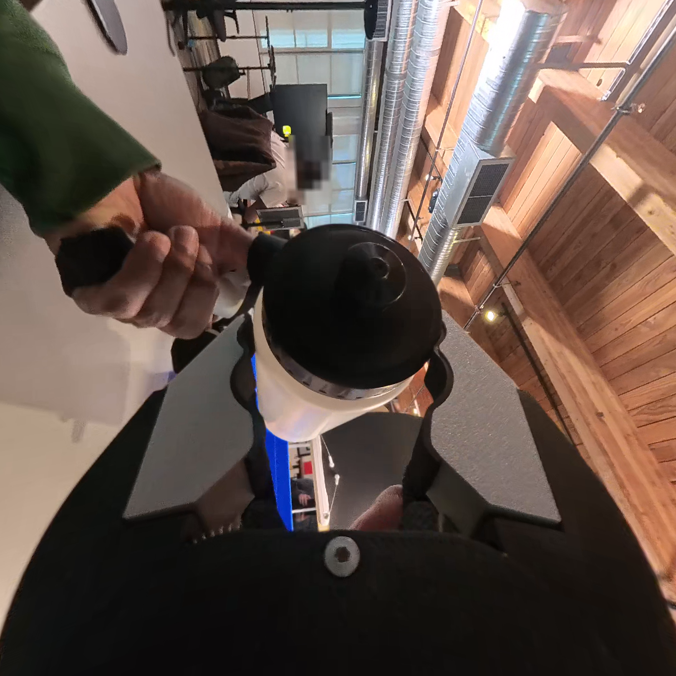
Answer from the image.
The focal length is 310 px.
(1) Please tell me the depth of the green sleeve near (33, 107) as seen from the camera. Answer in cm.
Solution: 15.8
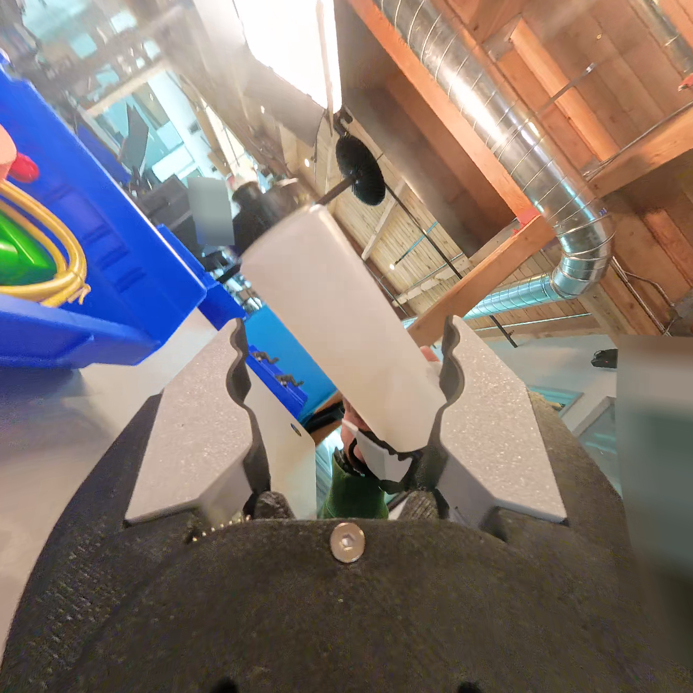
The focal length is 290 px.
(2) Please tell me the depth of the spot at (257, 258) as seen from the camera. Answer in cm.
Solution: 16.0
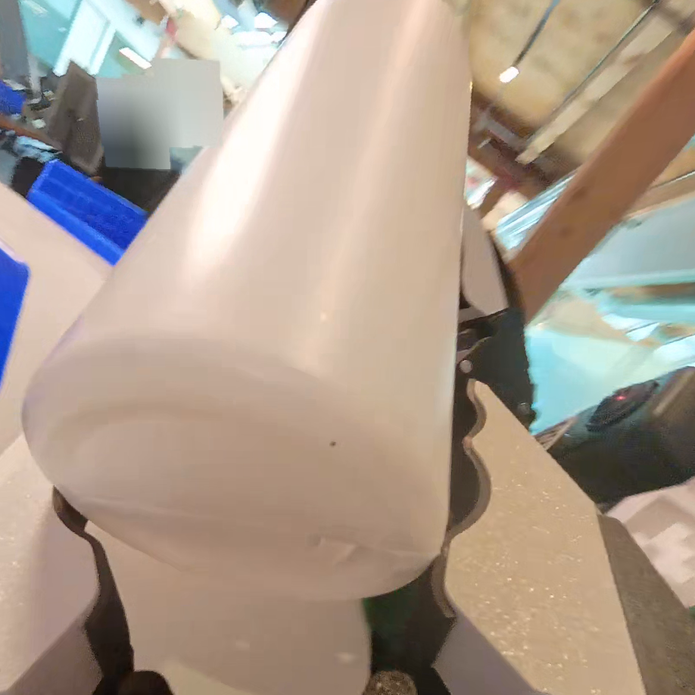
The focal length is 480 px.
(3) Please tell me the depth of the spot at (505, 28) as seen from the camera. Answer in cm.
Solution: 491.6
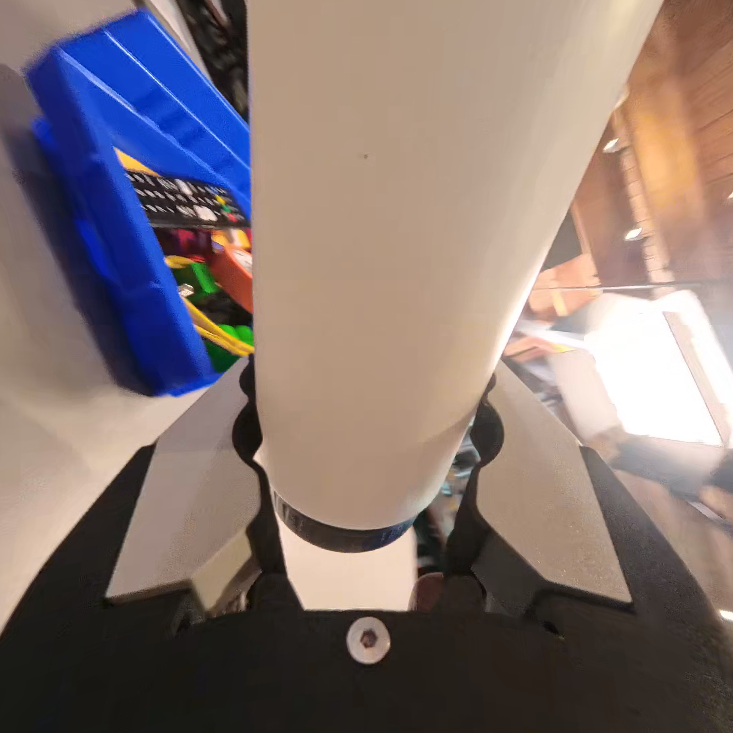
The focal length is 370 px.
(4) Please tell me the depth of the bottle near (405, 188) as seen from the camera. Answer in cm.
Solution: 6.4
